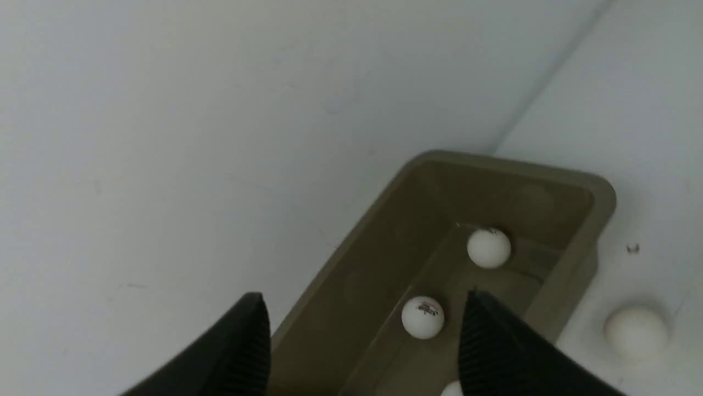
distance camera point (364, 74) 475 mm.
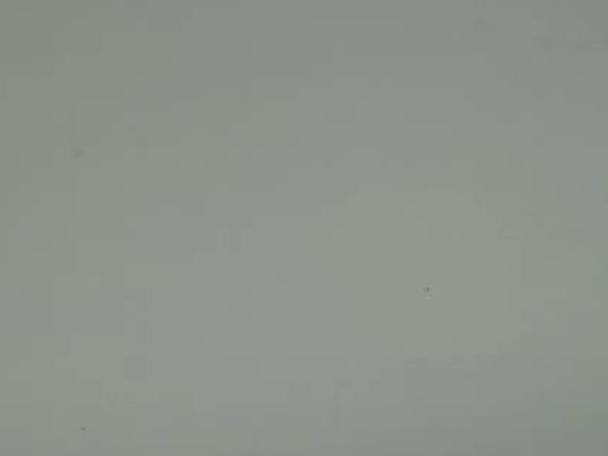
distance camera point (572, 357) 313 mm.
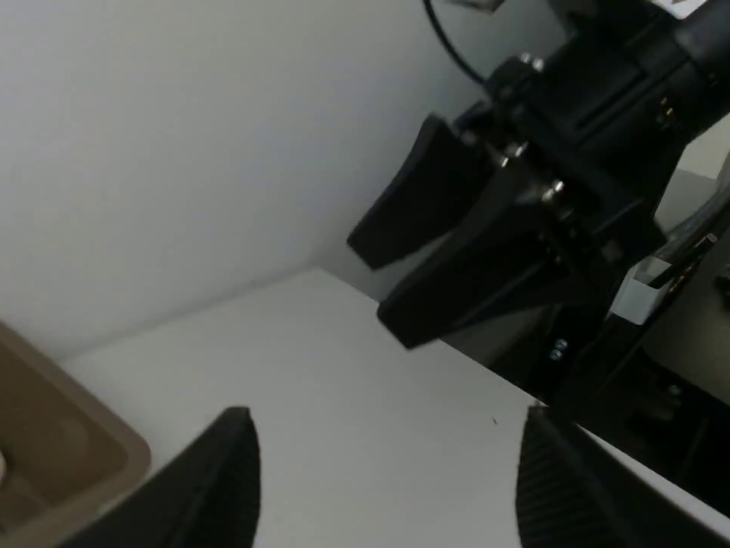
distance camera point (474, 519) 615 mm.
